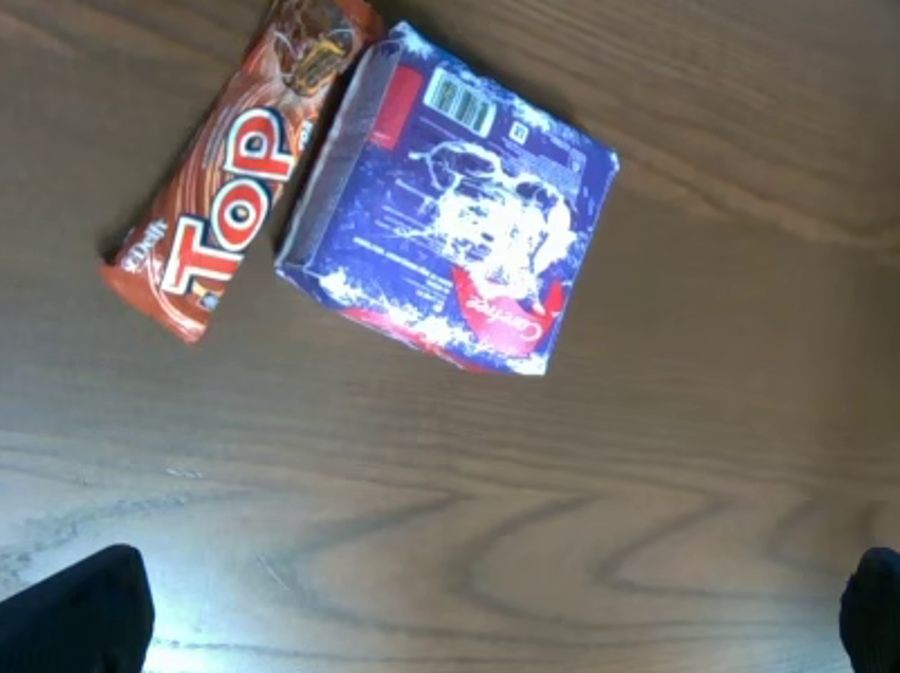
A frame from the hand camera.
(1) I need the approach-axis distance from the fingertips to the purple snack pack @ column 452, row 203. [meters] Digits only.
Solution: 0.238
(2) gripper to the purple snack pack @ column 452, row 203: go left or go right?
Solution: left
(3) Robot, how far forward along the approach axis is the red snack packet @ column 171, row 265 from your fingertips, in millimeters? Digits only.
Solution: 211
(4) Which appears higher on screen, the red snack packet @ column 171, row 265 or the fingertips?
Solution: the red snack packet @ column 171, row 265
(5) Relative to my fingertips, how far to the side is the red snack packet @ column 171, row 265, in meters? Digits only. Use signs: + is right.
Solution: -0.134
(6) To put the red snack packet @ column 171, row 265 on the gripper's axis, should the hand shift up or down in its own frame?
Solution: down
